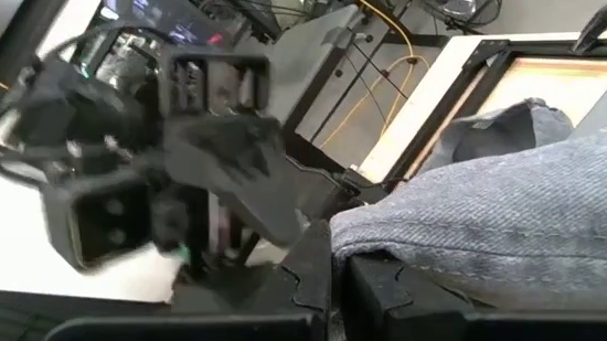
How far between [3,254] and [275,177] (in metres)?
3.23

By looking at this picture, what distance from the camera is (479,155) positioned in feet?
1.70

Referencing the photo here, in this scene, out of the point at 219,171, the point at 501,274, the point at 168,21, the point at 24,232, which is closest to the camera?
the point at 501,274

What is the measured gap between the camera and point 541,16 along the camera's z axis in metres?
1.74

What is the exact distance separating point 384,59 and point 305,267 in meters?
2.90

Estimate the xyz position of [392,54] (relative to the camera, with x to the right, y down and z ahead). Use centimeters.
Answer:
(67.2, -87.6, 269.3)

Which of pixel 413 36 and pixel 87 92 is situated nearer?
pixel 87 92

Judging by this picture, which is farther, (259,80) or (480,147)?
(480,147)

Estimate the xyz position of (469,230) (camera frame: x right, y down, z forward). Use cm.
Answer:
(4.2, 1.5, 9.0)

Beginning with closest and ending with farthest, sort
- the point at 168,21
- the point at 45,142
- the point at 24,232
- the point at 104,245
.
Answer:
the point at 104,245, the point at 45,142, the point at 168,21, the point at 24,232

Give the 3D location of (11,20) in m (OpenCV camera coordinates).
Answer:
(-2.020, -1.038, 2.425)

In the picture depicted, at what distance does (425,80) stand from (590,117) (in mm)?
461

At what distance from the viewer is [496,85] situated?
0.58m

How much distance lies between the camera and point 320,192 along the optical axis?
0.55 m

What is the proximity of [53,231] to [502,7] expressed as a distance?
94.45 inches

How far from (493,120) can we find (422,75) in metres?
1.94

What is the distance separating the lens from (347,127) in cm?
269.6

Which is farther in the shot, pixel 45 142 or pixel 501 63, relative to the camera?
pixel 501 63

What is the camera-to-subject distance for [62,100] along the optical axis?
230mm

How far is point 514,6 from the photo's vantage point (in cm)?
192.1

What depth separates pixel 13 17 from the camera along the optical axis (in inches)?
95.67

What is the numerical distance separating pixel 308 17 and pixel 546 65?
2.79 metres

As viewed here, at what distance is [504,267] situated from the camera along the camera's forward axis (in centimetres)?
8.9
